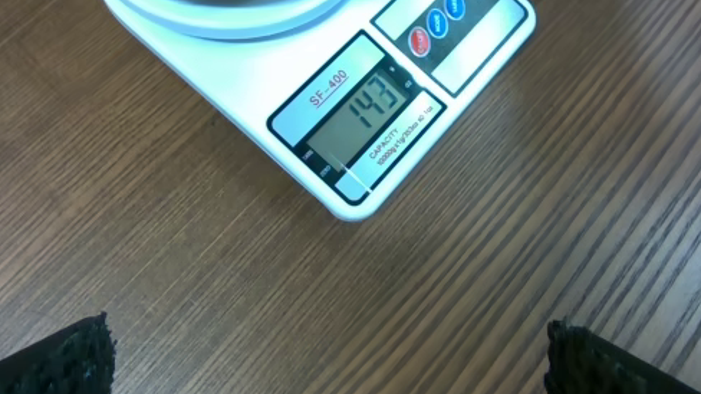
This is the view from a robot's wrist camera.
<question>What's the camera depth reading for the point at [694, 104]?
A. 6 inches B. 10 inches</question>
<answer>B</answer>
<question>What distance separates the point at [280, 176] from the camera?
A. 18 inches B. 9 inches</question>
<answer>B</answer>
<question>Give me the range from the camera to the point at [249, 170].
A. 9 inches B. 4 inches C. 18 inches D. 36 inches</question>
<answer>A</answer>
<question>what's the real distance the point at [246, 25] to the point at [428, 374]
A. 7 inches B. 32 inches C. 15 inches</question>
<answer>A</answer>
